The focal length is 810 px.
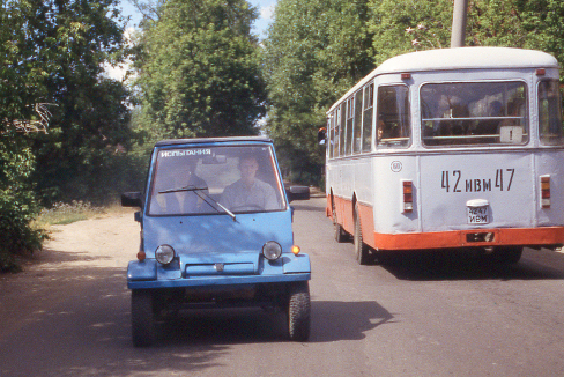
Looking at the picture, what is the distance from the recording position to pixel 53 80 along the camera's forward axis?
35256 millimetres

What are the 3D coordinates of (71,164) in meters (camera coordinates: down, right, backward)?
(-1.09, -9.75, -37.19)

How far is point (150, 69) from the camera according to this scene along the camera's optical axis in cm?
4581

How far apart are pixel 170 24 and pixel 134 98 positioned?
7.49 m

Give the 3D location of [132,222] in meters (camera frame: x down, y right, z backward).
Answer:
(1.17, -5.14, -27.63)

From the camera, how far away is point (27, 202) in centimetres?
1550

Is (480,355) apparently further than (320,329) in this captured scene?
No

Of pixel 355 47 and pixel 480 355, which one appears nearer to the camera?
pixel 480 355

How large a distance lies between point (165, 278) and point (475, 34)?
17.9 meters

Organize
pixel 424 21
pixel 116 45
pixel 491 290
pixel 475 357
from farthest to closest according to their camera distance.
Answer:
pixel 116 45
pixel 424 21
pixel 491 290
pixel 475 357

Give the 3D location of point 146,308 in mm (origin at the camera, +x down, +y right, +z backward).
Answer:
(1094, -1242, -7337)

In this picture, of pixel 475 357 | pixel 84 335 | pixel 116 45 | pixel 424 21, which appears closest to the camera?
pixel 475 357

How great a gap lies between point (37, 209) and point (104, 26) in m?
21.9

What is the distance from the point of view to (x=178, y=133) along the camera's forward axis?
142 ft

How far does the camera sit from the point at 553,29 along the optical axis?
20431 mm

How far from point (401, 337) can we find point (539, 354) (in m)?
1.36

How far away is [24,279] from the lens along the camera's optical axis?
13.3 metres

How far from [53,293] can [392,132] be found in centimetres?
552

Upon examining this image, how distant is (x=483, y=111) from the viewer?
12.0 meters

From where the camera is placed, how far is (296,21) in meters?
49.1

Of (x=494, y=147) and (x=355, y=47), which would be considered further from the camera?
(x=355, y=47)

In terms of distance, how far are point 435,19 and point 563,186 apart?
1398cm

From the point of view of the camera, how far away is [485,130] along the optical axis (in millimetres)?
11942
